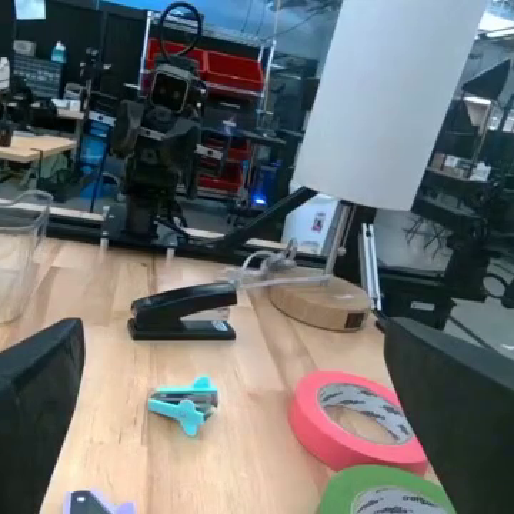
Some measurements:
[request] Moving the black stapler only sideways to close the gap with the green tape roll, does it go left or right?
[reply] Right
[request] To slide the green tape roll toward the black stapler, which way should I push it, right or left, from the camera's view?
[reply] Left
